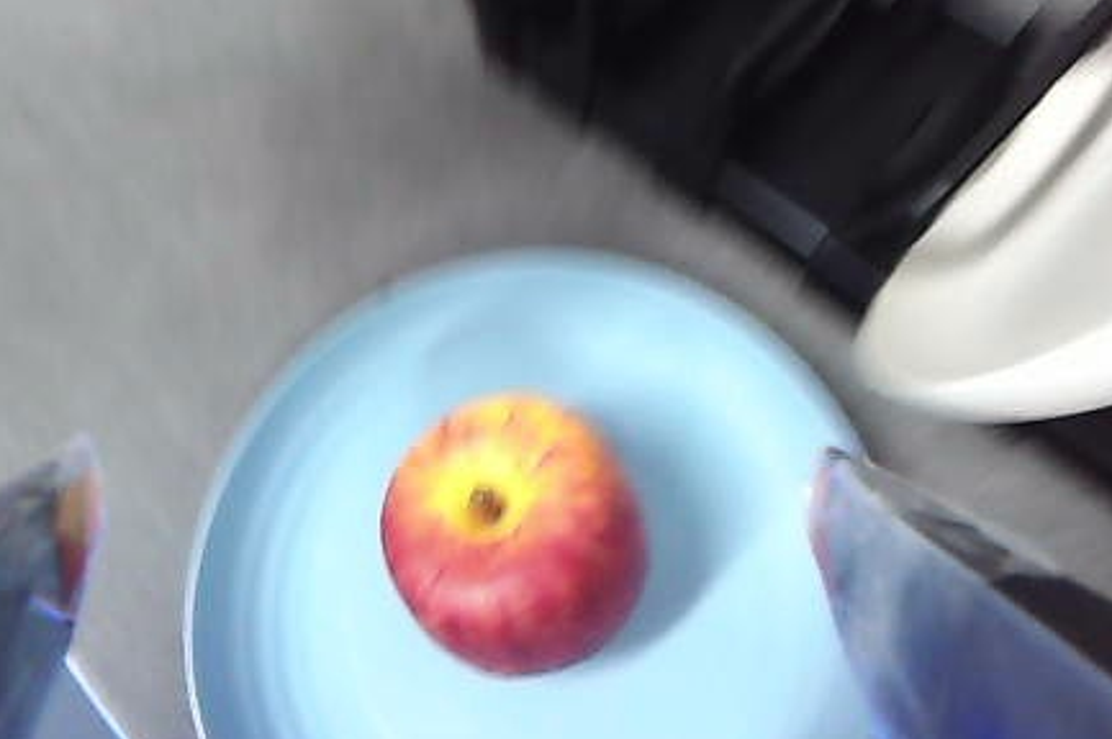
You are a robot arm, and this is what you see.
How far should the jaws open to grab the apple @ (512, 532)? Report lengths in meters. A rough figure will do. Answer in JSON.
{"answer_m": 0.06}

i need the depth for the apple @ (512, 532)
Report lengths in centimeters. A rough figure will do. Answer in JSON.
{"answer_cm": 29}

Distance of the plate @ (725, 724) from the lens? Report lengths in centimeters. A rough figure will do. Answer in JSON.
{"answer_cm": 32}

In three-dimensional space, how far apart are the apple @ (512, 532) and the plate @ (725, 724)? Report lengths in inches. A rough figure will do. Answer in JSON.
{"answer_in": 4}

